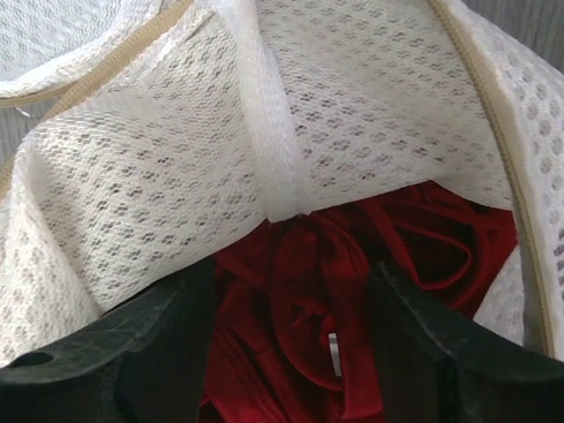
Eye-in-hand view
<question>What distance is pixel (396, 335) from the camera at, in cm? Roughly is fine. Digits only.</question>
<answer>11</answer>
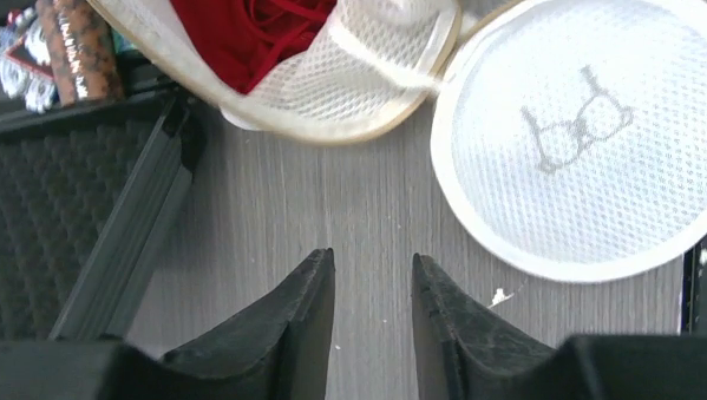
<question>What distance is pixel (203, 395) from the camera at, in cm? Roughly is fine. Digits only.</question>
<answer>5</answer>
